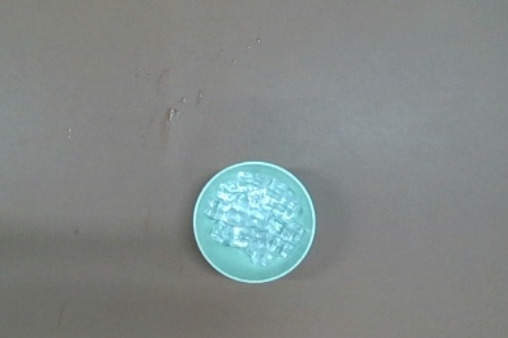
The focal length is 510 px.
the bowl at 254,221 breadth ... 139 mm
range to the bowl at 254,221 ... 587 mm
